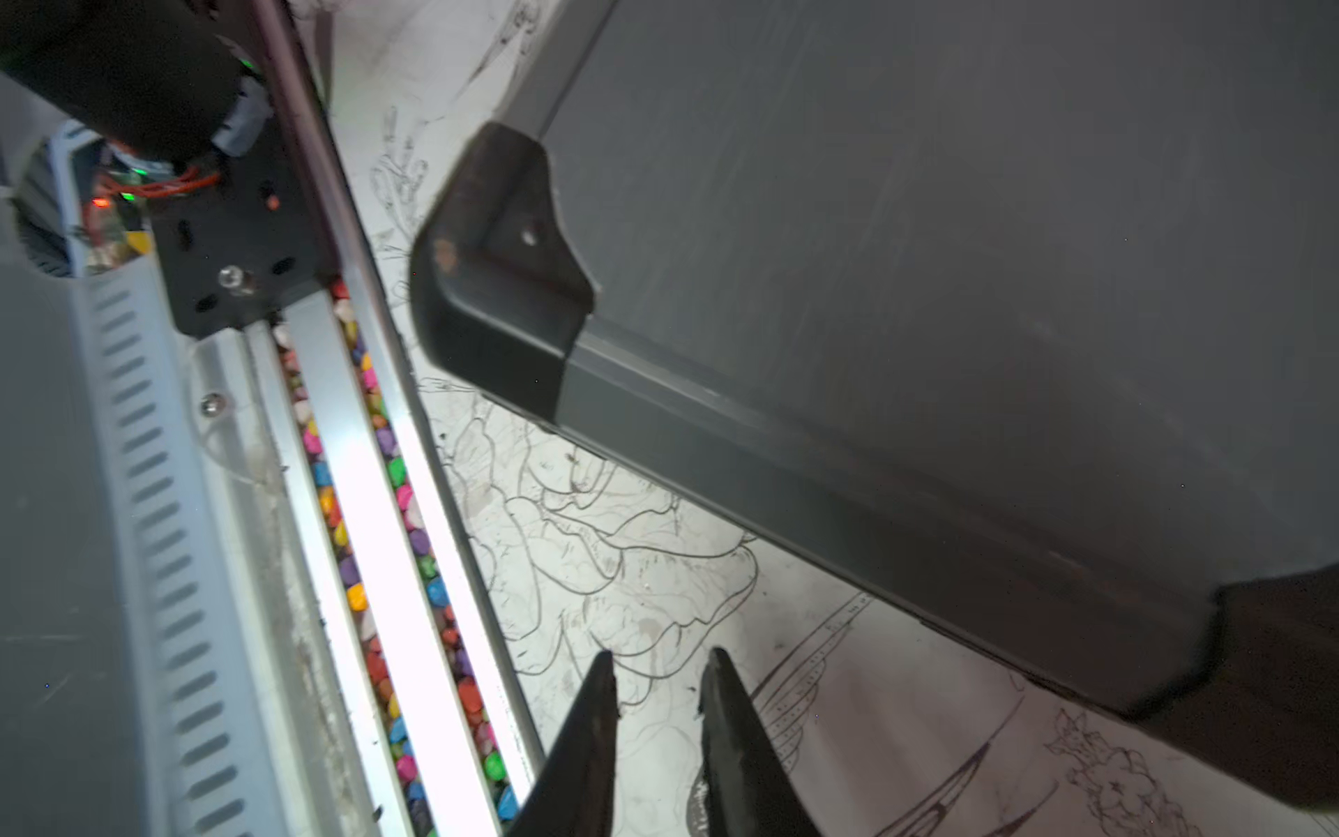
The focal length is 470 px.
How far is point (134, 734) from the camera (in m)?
0.19
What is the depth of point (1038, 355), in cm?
8.8
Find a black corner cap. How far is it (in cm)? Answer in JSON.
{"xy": [499, 289], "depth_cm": 9.5}
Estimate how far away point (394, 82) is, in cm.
24.0
